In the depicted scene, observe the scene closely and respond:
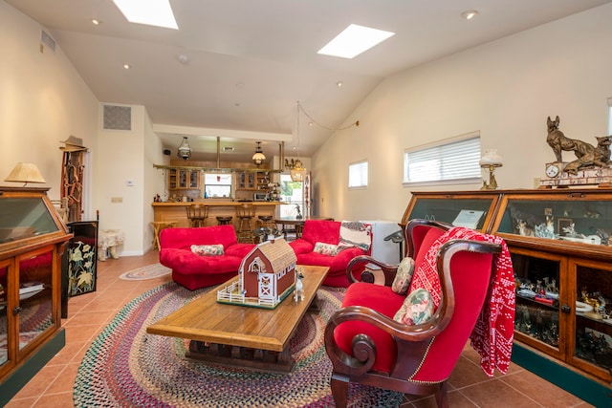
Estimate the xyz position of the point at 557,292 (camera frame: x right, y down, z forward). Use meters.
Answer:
(1.74, 0.62, 1.88)

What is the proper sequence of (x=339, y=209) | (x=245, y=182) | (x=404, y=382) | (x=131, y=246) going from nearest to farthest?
(x=404, y=382) < (x=131, y=246) < (x=339, y=209) < (x=245, y=182)

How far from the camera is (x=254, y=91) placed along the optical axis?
537 cm

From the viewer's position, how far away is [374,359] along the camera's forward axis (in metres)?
1.31

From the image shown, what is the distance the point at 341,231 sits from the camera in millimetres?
4008

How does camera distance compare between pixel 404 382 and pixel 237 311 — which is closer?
pixel 404 382

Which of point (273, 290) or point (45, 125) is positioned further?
point (45, 125)

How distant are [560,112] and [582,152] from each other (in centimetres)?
73

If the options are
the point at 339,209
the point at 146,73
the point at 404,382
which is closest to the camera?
the point at 404,382

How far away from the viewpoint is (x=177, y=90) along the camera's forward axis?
5.19 m

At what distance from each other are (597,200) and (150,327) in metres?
2.88

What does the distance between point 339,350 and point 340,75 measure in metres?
4.86

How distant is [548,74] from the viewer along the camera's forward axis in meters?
2.71

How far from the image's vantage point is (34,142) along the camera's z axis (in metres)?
3.35

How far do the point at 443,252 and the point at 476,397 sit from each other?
118 centimetres

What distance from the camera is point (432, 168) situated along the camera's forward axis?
416 cm

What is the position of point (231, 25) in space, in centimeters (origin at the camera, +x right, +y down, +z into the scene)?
(-82, -198, 300)

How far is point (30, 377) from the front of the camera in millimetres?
1771

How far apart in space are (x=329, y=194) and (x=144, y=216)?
471cm

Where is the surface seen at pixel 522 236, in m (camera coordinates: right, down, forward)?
(1.61, 0.24, 2.02)

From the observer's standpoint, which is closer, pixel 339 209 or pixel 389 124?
pixel 389 124

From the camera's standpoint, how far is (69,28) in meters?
3.52

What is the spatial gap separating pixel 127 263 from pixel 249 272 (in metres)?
3.95
